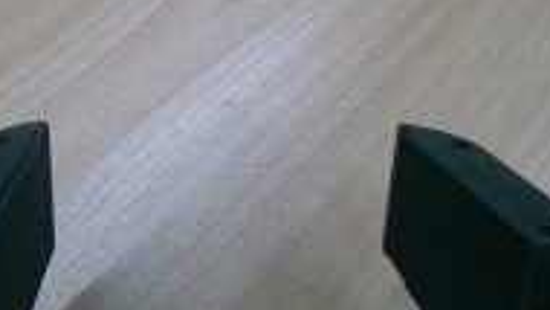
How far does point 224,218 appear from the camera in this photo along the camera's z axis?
0.418ft

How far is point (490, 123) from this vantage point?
150 mm

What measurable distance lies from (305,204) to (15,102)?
68mm

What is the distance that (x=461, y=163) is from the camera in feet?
0.292

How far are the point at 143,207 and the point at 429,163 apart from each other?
0.059m

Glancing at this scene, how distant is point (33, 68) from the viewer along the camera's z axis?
0.140 meters

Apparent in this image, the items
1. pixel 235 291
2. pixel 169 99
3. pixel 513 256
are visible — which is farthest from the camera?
pixel 169 99

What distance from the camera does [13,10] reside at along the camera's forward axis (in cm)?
14.8

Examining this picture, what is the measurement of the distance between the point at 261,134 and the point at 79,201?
42mm

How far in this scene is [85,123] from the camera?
0.134 metres

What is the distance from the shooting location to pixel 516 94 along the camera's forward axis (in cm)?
15.6

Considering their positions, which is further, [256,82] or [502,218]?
[256,82]

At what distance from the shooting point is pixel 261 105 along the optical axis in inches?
5.64

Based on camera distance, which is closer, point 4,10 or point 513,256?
point 513,256

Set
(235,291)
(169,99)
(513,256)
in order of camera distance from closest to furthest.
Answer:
(513,256)
(235,291)
(169,99)

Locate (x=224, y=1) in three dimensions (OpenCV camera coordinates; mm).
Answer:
(-13, -39, 159)

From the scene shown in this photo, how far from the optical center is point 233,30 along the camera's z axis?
15.4 cm

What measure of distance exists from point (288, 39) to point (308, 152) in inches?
1.26

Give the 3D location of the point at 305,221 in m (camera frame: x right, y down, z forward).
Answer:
(0.005, 0.013, 0.130)

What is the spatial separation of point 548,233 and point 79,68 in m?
0.104

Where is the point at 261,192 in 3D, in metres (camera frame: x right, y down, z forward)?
(-0.003, 0.008, 0.132)

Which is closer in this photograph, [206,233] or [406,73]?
[206,233]

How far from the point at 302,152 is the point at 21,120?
0.203ft
